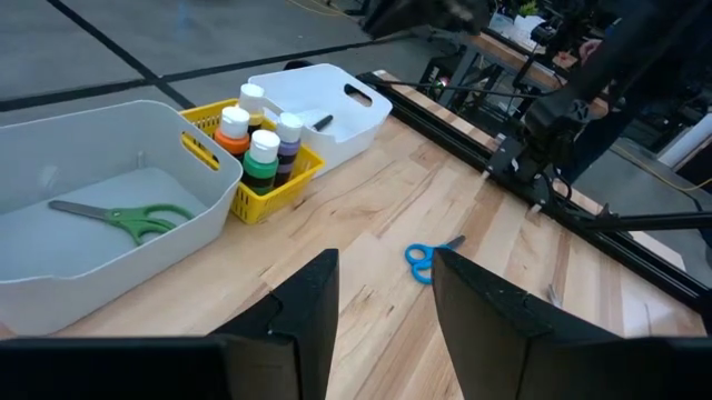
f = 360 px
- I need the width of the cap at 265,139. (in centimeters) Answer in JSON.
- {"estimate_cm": 2.6}
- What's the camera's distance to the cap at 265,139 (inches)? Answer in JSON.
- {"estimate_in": 13.5}
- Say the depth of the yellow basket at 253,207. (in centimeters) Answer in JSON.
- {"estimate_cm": 36.2}
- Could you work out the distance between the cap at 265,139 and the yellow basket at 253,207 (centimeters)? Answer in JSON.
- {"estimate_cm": 7.0}
